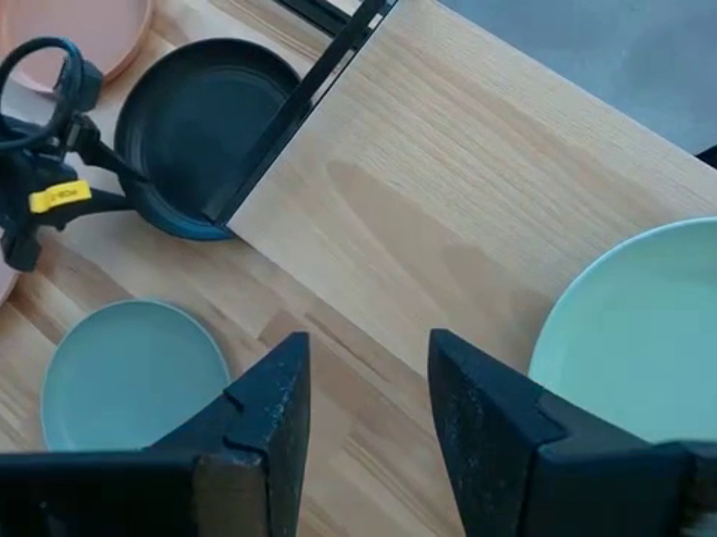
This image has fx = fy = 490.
Tell me how far into the scene the point at <447, 111> sits, measured from the camera. -> about 30.5 cm
Tell me how far into the scene the point at <357, 46> sits, measured from the camera. -> about 31.2 cm
Tell me how far into the scene the point at <490, 173> sits, measured from the camera. -> about 29.9 cm
